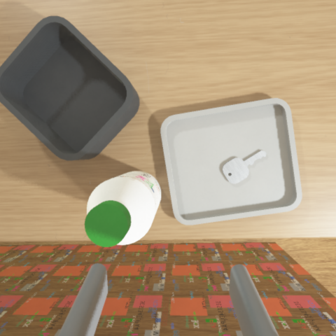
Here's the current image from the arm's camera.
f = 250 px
- What depth does the camera see the key near (240, 167) at? I need it in m.
- approx. 0.288 m
- At what distance from the camera does pixel (160, 80) appear? I need it in m.
- approx. 0.292 m
- depth check: the bottle near (122, 208) beyond the tray near (65, 90)? Yes or no?
- no
